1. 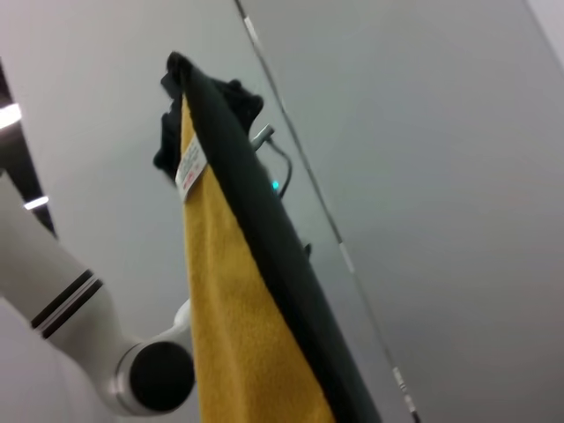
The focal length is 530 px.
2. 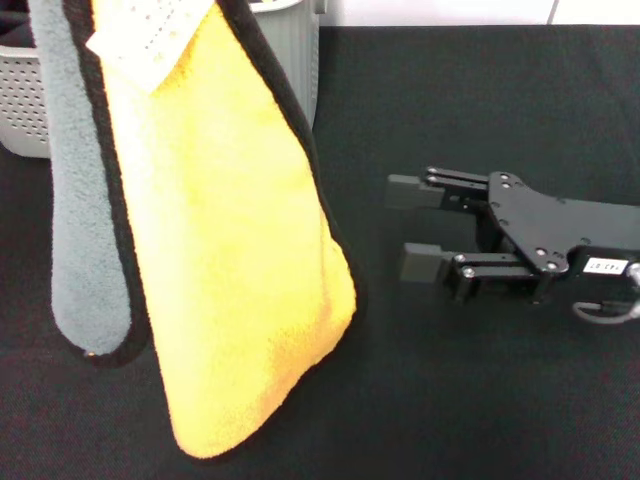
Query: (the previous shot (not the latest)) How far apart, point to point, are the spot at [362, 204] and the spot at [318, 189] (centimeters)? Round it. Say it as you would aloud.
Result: Seven centimetres
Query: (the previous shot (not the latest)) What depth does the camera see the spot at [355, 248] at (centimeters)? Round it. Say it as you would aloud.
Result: Seventy-six centimetres
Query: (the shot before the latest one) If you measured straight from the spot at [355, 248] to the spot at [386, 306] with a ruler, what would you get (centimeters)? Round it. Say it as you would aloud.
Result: Nine centimetres
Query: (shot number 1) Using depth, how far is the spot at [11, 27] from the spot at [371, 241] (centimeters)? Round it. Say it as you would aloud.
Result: Seventy centimetres
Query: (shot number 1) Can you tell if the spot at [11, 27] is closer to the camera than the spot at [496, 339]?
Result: No
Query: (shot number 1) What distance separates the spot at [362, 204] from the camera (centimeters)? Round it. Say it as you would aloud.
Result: Seventy-seven centimetres
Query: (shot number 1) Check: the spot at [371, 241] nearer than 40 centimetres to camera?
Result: No
